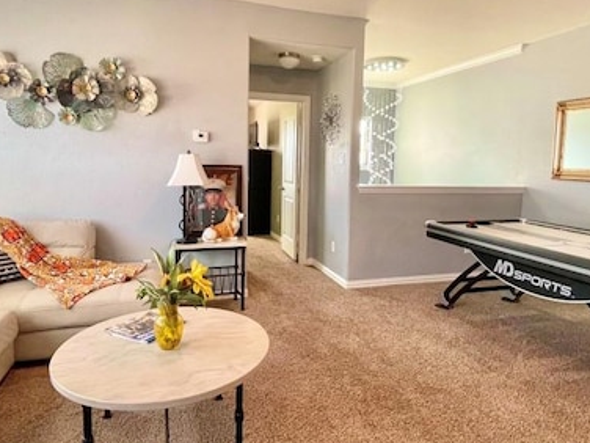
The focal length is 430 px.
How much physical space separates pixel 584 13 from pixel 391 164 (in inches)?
145

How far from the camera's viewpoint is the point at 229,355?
69.4 inches

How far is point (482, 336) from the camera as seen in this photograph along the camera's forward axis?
310 cm

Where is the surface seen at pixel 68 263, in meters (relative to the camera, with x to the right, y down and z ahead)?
(-1.57, 0.28, 3.01)

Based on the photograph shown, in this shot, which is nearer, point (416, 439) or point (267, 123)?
point (416, 439)

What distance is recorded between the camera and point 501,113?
15.8 ft

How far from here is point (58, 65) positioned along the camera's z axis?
125 inches

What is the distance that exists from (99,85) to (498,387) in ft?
11.2

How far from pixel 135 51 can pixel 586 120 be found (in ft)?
13.2

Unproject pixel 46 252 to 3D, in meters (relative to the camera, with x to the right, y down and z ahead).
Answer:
(-1.74, 0.20, 3.02)

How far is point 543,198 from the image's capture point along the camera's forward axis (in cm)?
437

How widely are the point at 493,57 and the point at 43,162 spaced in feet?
15.6

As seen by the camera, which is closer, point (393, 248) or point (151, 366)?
point (151, 366)

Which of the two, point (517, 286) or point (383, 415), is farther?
point (517, 286)

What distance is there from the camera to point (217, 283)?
3.86 m

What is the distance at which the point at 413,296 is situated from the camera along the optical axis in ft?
13.1

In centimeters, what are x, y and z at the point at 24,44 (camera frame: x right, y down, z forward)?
(-205, -134, 316)

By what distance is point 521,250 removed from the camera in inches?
105

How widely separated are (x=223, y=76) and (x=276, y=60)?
1.02m

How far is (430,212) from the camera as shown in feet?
14.2

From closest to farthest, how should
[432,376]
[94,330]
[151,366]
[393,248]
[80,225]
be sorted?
[151,366]
[94,330]
[432,376]
[80,225]
[393,248]

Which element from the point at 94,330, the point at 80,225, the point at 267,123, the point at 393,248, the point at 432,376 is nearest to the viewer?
the point at 94,330

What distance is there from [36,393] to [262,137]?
5.66 meters
